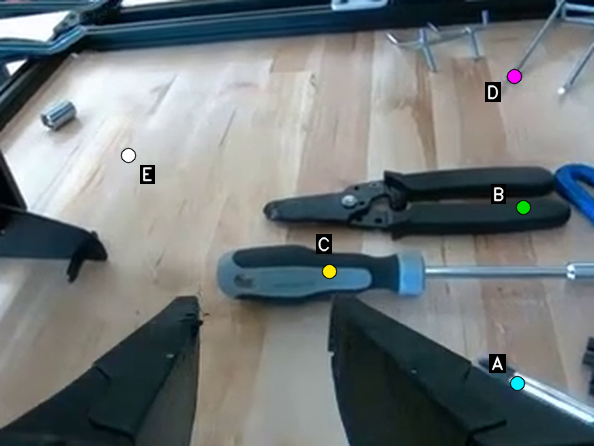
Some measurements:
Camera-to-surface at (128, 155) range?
16.2 in
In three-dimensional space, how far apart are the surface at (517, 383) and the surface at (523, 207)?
4.3 in
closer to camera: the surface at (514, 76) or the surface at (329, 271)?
the surface at (329, 271)
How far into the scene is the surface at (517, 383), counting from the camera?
9.6 in
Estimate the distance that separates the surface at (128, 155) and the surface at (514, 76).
11.5 in
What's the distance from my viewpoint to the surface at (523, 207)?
12.5 in
